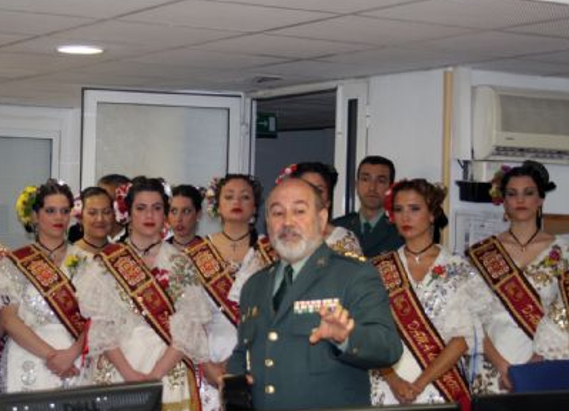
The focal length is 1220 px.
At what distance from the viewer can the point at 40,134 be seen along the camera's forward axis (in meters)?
9.09

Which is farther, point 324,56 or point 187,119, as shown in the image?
point 187,119

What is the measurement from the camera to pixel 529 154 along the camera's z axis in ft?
18.5

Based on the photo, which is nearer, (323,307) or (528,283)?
(323,307)

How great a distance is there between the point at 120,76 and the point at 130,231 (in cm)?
167

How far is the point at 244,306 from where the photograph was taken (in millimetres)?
3288

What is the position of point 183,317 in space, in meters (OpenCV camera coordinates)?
(-0.38, 0.42, 4.55)

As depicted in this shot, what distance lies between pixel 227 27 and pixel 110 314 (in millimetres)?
1158

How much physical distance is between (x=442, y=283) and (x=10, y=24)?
6.16 ft

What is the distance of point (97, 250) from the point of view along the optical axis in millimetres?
5057

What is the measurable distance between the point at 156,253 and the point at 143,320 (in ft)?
0.88

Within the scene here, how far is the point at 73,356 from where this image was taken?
184 inches

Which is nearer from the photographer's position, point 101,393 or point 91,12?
point 101,393

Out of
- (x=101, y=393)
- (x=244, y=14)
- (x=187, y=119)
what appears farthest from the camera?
(x=187, y=119)

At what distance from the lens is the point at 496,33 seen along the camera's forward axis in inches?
177

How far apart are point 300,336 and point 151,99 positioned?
154 inches

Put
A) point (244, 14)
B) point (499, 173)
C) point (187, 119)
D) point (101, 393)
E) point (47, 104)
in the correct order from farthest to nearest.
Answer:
1. point (47, 104)
2. point (187, 119)
3. point (499, 173)
4. point (244, 14)
5. point (101, 393)

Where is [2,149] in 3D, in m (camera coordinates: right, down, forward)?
(-2.12, -0.42, 9.04)

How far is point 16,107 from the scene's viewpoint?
8892 millimetres

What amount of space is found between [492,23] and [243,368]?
67.0 inches

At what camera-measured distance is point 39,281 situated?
476 centimetres

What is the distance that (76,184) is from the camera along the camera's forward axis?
926 cm

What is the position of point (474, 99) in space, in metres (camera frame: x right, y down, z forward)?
(0.85, -0.48, 5.51)
